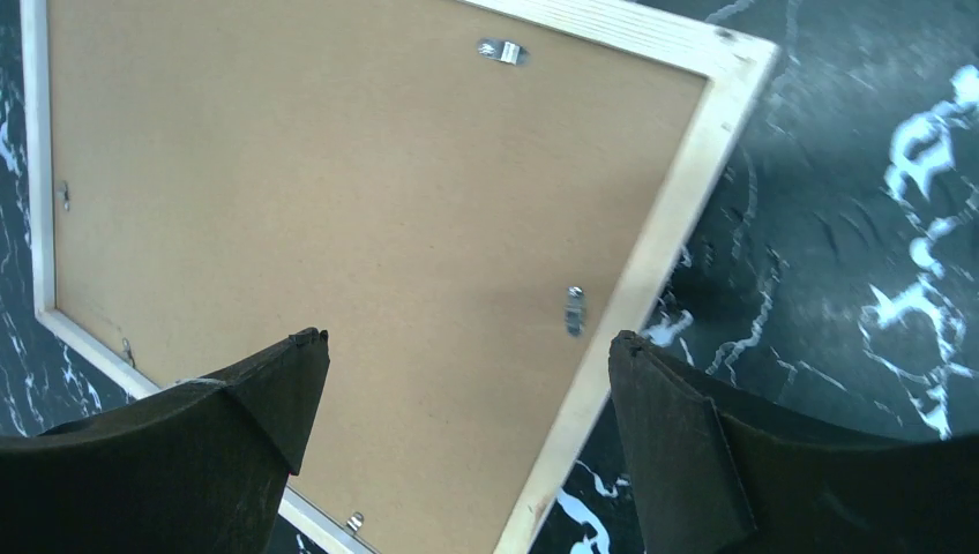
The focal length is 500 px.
Prompt: Forward gap along the gripper's pointing direction between gripper tips and the small metal clip @ 576,294 (cm)?
Response: 5.1cm

Prompt: The small metal clip @ 576,294: left or right of the hand?
Response: right

Prompt: So is the board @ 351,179 left of the fingers, or right of them?
Response: left

